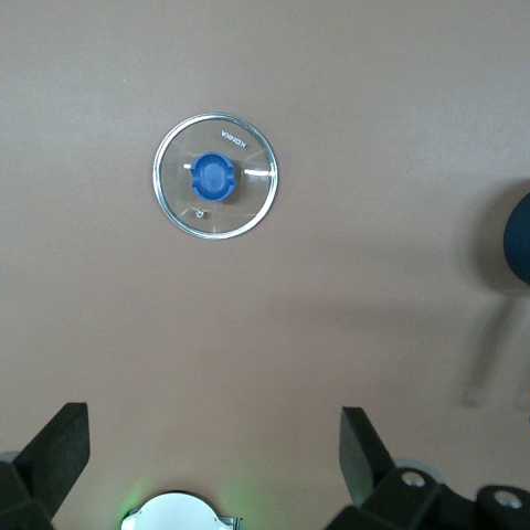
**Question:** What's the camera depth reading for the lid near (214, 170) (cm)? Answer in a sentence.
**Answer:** The lid near (214, 170) lies at roughly 54.1 centimetres from the camera.

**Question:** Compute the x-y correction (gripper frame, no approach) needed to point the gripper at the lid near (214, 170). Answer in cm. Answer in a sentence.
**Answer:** The alignment correction needed for the lid near (214, 170) in the gripper's frame is 2.5 centimetres to the left and 15.4 centimetres up.

